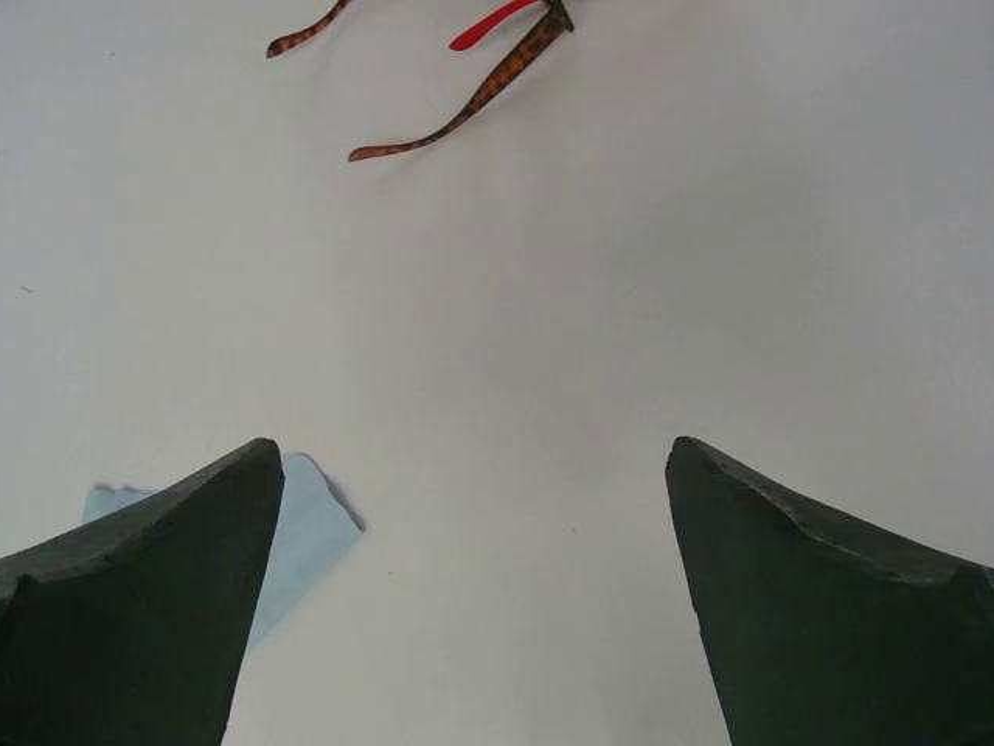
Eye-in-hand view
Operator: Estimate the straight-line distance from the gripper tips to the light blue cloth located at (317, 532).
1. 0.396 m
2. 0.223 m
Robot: 2
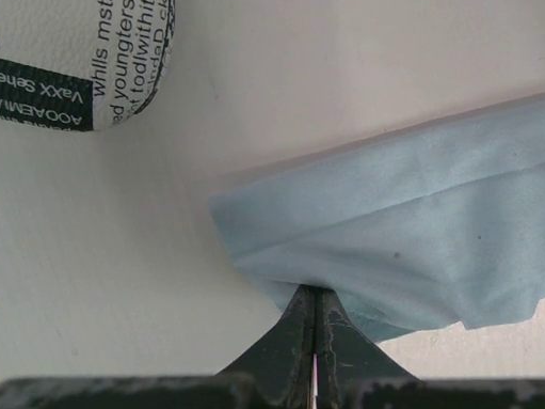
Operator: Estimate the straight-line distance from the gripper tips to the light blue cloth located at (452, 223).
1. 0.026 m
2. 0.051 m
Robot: 2
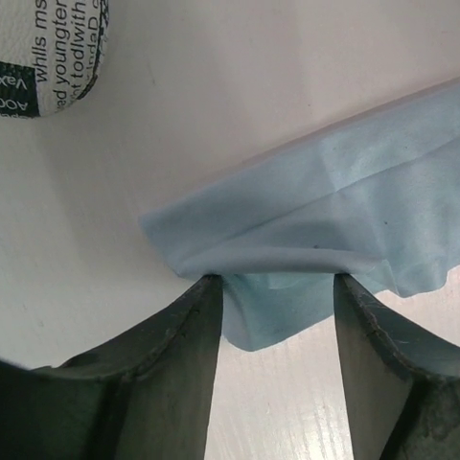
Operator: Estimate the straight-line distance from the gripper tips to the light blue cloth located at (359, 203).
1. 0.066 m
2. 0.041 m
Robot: 2
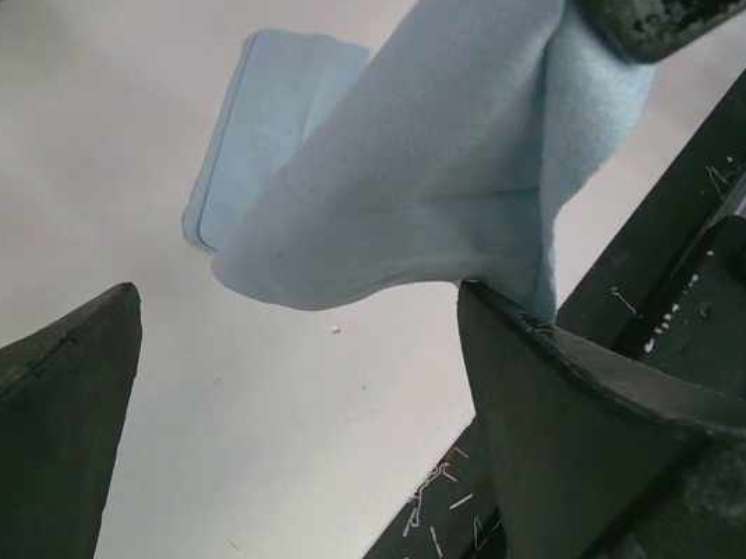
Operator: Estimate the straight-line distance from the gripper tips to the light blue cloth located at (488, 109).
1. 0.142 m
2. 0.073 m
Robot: 2
